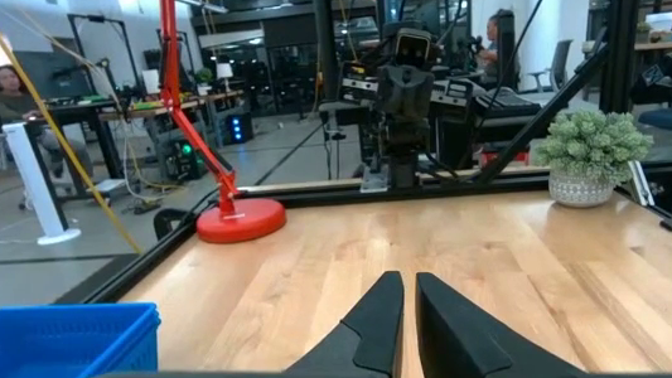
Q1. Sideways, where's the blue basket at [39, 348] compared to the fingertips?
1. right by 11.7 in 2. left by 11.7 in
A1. 2. left by 11.7 in

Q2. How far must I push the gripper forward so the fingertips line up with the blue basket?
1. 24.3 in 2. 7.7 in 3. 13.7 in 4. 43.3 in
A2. 2. 7.7 in

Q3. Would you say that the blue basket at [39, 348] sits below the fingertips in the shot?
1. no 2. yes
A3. 2. yes

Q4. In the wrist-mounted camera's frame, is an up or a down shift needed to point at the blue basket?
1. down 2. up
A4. 1. down

